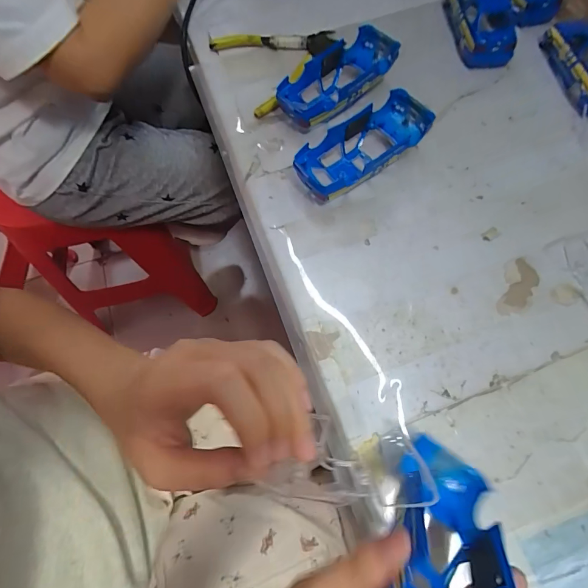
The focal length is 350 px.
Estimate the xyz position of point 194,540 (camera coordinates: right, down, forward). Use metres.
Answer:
(-0.111, 0.273, 0.392)

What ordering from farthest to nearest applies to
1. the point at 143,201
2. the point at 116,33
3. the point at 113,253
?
the point at 113,253 → the point at 143,201 → the point at 116,33

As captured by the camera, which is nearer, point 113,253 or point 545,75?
point 545,75

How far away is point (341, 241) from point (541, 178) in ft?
0.67

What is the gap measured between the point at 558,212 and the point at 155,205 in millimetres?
561

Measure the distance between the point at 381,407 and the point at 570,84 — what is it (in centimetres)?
40.2

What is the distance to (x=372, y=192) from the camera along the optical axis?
1.094 feet

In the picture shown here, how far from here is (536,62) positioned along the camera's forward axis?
0.40 metres

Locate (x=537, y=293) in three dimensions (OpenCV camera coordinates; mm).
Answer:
(198, -1, 287)

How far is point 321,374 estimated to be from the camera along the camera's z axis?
0.886 feet

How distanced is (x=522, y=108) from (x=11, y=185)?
0.69 metres

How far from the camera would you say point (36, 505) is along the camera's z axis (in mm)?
296

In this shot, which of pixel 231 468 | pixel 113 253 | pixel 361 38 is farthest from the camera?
pixel 113 253

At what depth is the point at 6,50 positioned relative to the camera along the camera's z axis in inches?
13.58

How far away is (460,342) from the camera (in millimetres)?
273

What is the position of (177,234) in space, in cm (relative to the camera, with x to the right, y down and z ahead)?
(-30.2, -15.5, 91.3)

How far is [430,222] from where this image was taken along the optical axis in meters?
0.32

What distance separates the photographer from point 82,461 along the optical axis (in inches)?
13.38

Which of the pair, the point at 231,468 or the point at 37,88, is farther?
the point at 37,88

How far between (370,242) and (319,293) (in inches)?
2.71

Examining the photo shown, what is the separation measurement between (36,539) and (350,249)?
13.99 inches

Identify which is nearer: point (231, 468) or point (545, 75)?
point (231, 468)

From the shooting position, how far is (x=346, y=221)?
1.061ft
